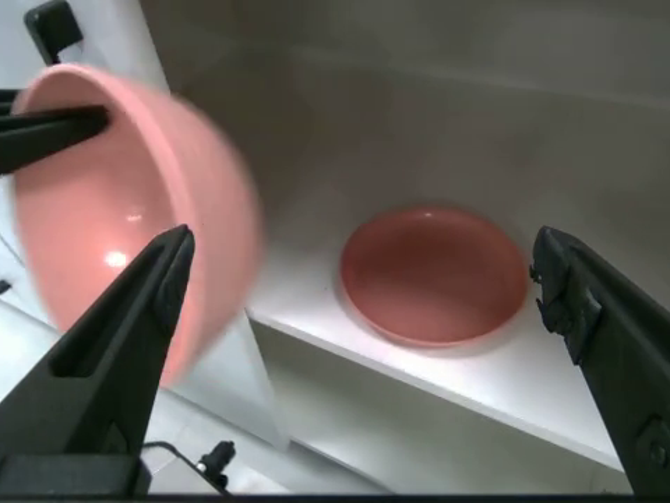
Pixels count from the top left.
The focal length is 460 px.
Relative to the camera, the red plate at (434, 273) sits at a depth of 41 cm.
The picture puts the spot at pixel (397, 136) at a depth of 58 cm.
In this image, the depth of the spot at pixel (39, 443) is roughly 6 cm.
